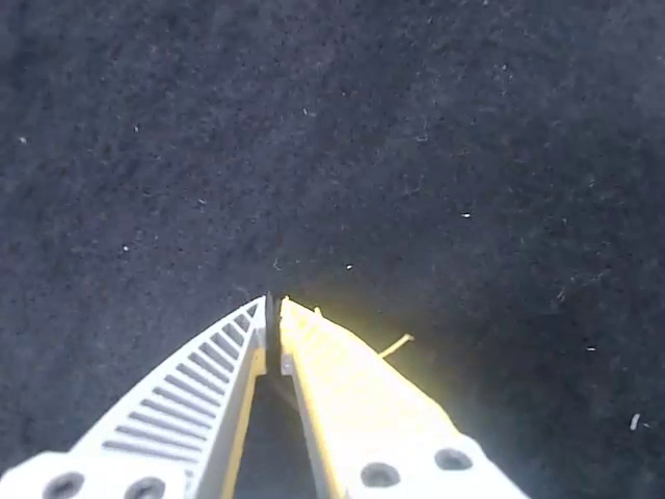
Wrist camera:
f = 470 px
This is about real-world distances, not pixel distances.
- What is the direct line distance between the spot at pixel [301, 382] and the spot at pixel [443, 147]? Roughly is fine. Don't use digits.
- Seven centimetres
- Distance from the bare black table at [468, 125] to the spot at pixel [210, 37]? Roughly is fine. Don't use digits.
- Seven centimetres
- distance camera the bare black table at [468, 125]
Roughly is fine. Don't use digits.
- Twelve centimetres
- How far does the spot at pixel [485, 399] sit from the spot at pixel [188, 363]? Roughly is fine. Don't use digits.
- Seven centimetres
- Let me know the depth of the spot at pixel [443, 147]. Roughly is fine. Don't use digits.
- Twelve centimetres
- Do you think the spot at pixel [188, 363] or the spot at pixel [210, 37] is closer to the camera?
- The spot at pixel [188, 363]
